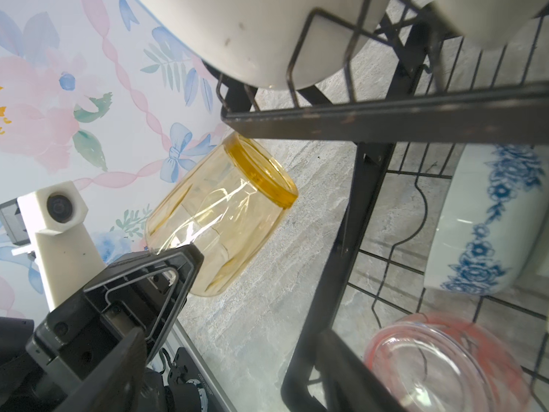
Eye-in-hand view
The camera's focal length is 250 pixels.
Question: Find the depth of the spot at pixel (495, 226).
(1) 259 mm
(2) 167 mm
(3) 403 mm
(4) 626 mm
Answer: 2

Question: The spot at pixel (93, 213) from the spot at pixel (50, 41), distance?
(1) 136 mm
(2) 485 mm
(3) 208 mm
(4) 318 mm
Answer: 4

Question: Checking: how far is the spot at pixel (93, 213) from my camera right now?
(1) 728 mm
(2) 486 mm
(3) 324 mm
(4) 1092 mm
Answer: 2

